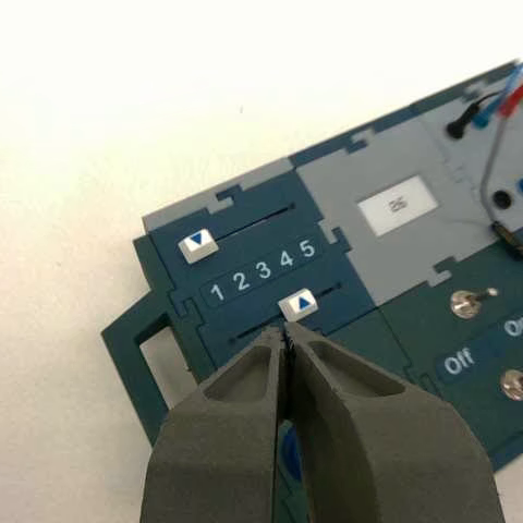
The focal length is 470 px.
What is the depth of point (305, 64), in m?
0.431
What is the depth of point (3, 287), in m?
0.344
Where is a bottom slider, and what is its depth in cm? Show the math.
Position in the image: (300, 304)
Edge pixels: (282, 314), (314, 298)
Apparent span = sqrt((314 - 282)^2 + (314 - 298)^2) = 36 px
Actual span ≈ 2.0 cm
Depth = focal length * actual span / apparent span = 470 * 2.0 / 36 = 26.1 cm
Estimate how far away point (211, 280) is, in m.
0.271
